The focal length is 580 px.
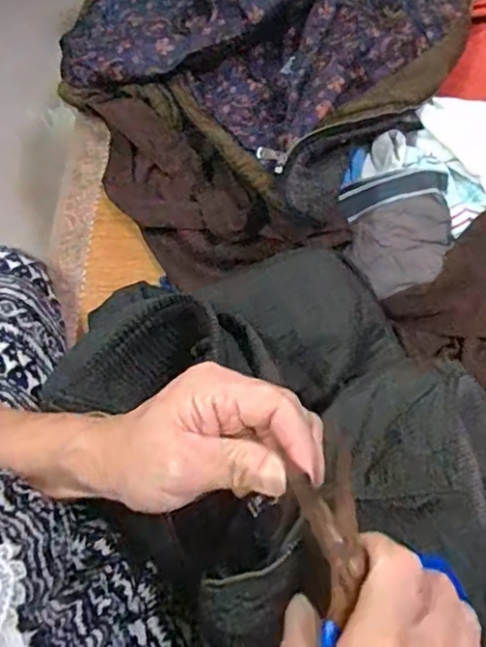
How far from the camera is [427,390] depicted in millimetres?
457

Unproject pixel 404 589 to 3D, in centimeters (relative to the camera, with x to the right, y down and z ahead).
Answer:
(7.0, 11.1, 27.4)

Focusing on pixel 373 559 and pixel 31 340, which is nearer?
pixel 373 559

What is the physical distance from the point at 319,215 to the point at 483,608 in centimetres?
38.1

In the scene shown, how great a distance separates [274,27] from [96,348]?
0.524 metres

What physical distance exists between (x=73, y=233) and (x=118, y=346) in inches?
11.62

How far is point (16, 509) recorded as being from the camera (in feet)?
1.068

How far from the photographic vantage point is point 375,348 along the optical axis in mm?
615

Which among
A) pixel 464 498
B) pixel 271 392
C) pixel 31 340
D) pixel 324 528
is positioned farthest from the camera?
pixel 31 340

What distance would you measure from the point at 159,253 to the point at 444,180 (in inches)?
14.24

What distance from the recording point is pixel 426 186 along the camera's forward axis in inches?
26.54

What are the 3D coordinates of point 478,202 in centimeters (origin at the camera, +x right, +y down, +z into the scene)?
(28.0, -14.7, 67.1)

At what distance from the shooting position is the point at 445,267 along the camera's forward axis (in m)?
0.658

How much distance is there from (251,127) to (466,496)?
513 millimetres

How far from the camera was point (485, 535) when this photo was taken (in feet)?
1.916

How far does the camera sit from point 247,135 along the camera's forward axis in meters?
0.735

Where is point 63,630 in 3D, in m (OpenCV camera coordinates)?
(-0.080, 0.134, 0.294)

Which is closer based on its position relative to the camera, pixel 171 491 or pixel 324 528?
pixel 324 528

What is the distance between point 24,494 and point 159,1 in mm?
769

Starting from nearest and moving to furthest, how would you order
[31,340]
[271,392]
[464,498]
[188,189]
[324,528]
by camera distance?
[324,528] < [271,392] < [464,498] < [31,340] < [188,189]

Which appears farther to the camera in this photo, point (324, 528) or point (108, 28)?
point (108, 28)

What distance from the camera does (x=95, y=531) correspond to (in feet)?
1.432

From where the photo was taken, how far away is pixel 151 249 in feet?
2.439
